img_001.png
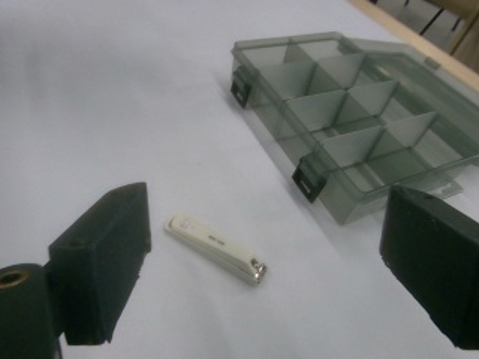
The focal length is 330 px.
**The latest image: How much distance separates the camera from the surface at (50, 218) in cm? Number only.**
20.8

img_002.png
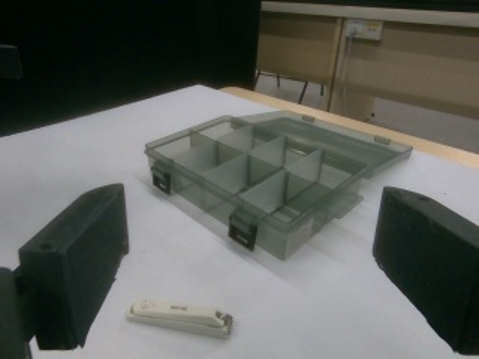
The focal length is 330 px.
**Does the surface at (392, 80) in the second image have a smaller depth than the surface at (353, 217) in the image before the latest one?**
no

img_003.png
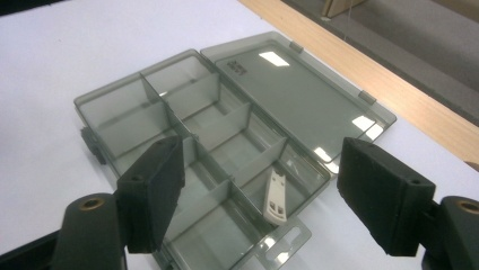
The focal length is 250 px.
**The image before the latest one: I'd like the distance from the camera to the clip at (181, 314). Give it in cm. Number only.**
20.4

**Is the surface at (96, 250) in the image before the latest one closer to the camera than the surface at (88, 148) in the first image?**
yes

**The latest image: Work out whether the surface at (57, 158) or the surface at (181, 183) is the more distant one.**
surface at (57, 158)

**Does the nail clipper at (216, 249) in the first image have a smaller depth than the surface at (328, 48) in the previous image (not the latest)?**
yes

